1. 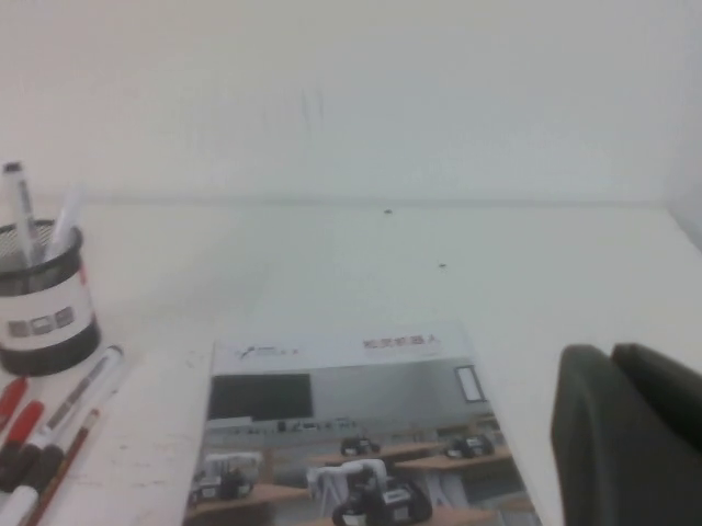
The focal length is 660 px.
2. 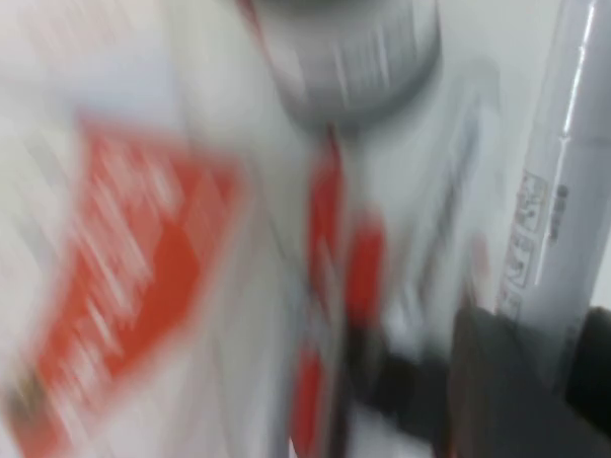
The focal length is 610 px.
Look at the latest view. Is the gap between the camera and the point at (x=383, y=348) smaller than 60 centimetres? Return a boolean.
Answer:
true
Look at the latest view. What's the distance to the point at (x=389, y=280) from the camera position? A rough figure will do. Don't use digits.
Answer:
thirty centimetres
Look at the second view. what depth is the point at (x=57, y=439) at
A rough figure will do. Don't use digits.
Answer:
thirty-two centimetres
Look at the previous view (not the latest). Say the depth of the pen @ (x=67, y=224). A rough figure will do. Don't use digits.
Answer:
fifty-four centimetres
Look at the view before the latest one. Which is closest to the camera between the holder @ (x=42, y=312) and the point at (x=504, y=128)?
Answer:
the holder @ (x=42, y=312)
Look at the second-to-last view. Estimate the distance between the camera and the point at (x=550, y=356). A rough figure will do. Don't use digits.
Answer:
fifty-five centimetres
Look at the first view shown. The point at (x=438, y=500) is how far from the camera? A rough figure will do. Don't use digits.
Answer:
forty-two centimetres
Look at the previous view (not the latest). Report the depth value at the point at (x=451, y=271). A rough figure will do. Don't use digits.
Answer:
sixty-seven centimetres
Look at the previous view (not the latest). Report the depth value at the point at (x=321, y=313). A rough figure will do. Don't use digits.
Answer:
sixty-one centimetres
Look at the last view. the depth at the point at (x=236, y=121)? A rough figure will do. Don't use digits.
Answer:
thirty-six centimetres
